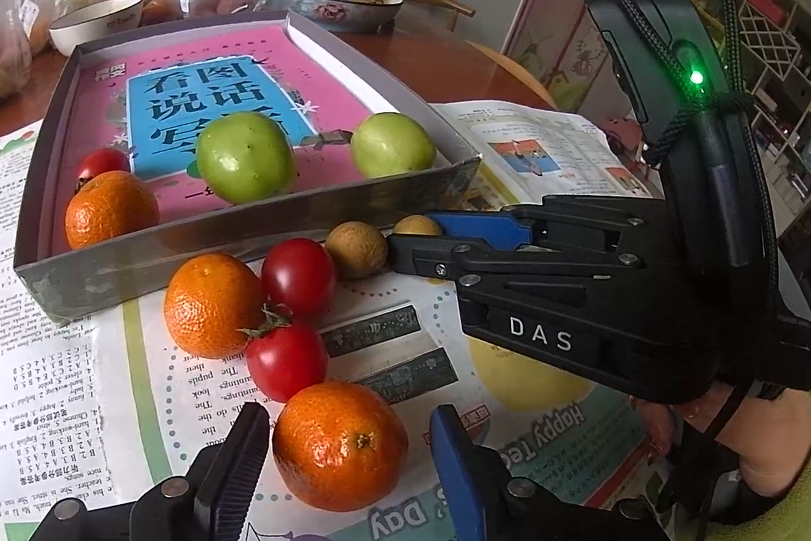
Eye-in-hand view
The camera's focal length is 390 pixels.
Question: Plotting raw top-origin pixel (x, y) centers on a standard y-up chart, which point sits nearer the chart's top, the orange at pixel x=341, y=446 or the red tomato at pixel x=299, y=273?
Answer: the orange

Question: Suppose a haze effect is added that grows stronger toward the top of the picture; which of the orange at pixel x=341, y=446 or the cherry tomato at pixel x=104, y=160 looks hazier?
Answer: the cherry tomato

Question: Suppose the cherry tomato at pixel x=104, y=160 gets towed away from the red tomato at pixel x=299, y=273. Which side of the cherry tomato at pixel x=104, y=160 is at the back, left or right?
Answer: right

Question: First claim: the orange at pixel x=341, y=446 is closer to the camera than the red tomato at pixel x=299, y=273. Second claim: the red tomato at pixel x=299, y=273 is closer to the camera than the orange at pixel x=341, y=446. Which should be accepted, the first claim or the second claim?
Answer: the first claim

